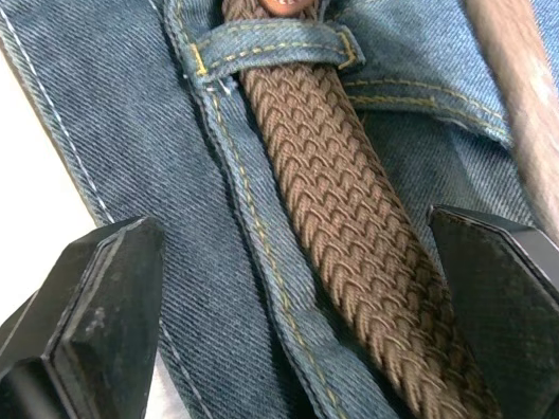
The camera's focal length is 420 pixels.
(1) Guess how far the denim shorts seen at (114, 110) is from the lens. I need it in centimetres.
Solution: 10.5
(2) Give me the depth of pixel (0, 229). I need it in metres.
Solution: 0.094
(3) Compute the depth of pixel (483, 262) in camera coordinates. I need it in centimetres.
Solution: 7.9
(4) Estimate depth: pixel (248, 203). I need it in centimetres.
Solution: 10.3
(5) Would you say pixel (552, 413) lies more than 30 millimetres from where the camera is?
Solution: yes
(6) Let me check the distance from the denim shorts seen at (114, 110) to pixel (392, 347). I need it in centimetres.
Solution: 8.7
